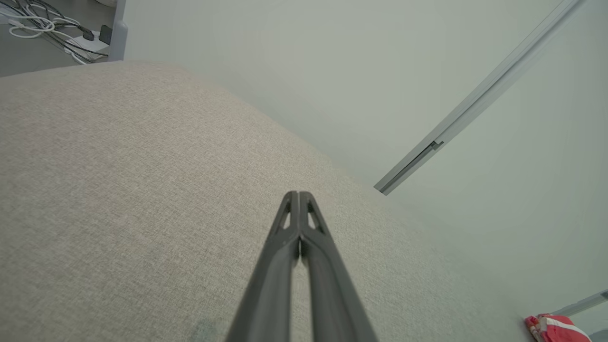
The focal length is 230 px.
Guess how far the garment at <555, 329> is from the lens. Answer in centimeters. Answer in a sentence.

The garment at <555, 329> appears at a camera distance of 40.7cm.

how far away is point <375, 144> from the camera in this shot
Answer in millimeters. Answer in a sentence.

Point <375, 144> is at a depth of 787mm.

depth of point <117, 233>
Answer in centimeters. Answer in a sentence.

The distance from the camera to point <117, 233> is 16.6cm.

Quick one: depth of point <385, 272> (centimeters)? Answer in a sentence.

From the viewpoint of this photo, point <385, 272> is 29.5cm away.

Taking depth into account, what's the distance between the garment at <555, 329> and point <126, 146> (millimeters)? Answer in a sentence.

Measured in 3D, the distance from the garment at <555, 329> to point <126, 146> is 752mm.

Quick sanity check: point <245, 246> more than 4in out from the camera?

yep

